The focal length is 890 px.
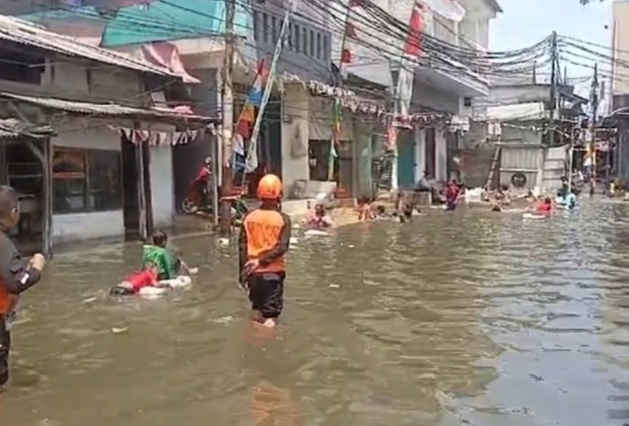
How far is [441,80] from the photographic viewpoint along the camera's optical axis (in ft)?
126

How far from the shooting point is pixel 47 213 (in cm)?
1417

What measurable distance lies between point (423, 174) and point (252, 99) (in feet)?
66.6

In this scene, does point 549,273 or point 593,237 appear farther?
point 593,237

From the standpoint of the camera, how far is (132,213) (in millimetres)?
19468

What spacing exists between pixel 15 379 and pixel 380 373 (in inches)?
113

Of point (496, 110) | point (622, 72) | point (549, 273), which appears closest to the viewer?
point (622, 72)

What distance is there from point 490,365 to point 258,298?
2.43m

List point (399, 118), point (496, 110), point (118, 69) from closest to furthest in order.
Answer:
1. point (118, 69)
2. point (399, 118)
3. point (496, 110)

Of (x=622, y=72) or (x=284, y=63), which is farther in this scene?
(x=284, y=63)

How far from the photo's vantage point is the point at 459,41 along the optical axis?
126 ft

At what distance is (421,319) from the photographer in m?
9.65

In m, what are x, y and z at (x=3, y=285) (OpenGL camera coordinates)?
(-2.05, -0.48, -5.91)

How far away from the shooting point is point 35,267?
5871 millimetres

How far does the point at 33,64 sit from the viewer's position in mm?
16120

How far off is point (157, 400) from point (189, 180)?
1698 cm

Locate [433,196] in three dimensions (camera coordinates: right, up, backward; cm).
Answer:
(454, 65, -3412)

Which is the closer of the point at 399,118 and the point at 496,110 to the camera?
the point at 399,118

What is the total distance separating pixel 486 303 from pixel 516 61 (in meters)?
17.4

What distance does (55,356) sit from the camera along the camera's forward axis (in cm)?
793

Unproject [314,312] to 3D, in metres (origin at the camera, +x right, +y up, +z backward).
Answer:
(0.00, -1.13, -10.15)

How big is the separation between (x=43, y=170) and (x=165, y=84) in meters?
6.24

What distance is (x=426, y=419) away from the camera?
5.88 meters
